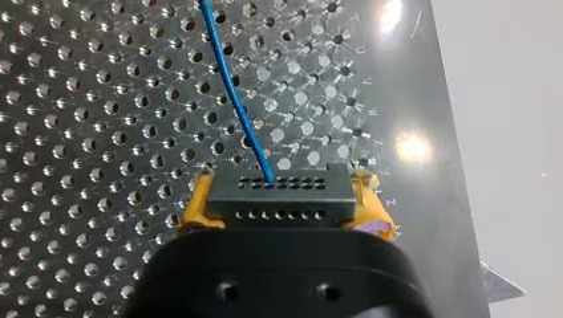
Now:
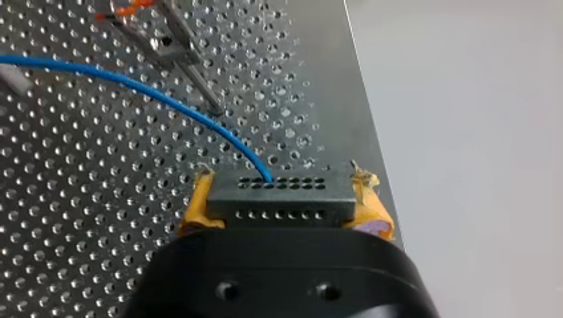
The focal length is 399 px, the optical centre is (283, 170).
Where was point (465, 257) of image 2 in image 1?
[515, 103]
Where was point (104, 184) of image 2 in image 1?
[35, 12]
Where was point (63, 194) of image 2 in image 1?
out of view
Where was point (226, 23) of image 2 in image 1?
out of view
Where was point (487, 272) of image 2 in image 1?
[540, 120]
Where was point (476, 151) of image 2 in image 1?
out of view
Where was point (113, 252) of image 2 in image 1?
[59, 105]
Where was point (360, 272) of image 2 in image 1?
on the gripper
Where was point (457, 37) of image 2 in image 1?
out of view
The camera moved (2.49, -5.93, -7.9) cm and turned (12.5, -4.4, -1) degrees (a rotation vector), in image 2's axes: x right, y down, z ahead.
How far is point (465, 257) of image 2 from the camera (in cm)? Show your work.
Same point in image 1: (515, 103)
Lens distortion: small
Corrected for the turn = (515, 103) rotated by (-12.5, 4.4, 1) degrees = (555, 194)
Disparity in x = 555 − 465 = 90 px
Pixels from centre = 555 − 283 = 272 px
Depth = (focal length × move right − pixels from centre × move ahead) ÷ disparity = (399 × 2.49 − 272 × (-7.9)) ÷ 90 = (993.51 − (-2148.8)) ÷ 90 = 3142.31 ÷ 90 = 34.9 cm
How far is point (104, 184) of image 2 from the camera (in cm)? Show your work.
Same point in image 1: (35, 12)
Lens distortion: small
Corrected for the turn = (35, 12) rotated by (-12.5, 4.4, 1) degrees = (90, 107)
Disparity in y = 107 − 184 = -77 px
Pixels from centre = 107 − 170 = -63 px
Depth = (focal length × move down − pixels from centre × move ahead) ÷ disparity = (399 × (-5.93) − (-63) × (-7.9)) ÷ (-77) = (-2366.07 − 497.7) ÷ (-77) = -2863.77 ÷ (-77) = 37.2 cm
